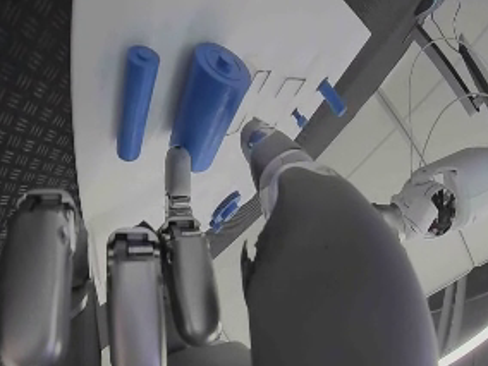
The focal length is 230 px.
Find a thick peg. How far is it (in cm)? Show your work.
Location: (207, 103)
Endpoints: (180, 95), (231, 120)
Span in the image = √((231 - 180)² + (120 - 95)²) = 57 px
True span ≈ 3.0 cm
Distance = focal length × true span / span in the image = 230 × 3.0 / 57 = 12.1 cm
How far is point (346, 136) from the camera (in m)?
1.348
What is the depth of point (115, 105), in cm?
10.4
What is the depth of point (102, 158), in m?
0.123
